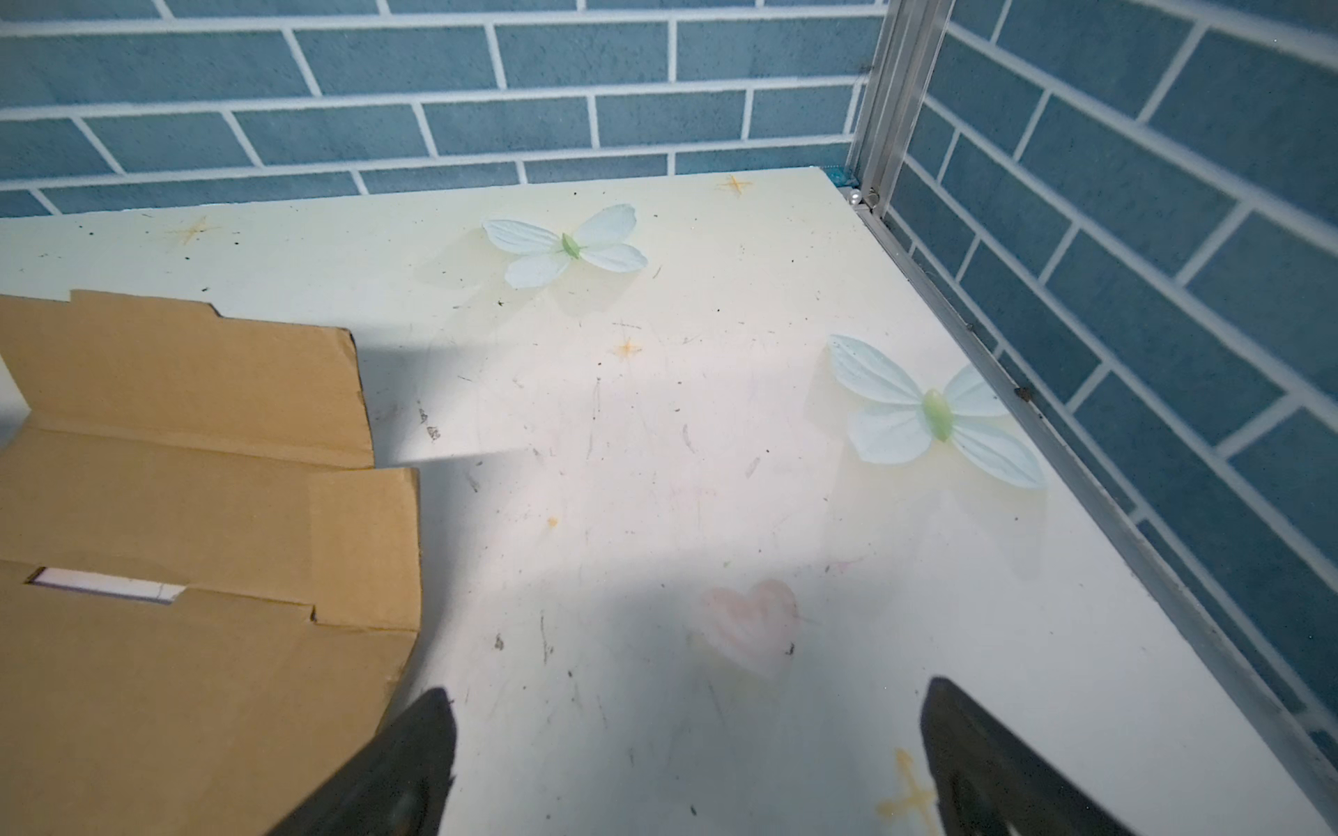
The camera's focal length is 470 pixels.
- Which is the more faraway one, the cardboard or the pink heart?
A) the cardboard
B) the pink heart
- A
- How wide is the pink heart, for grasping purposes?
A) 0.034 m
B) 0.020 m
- A
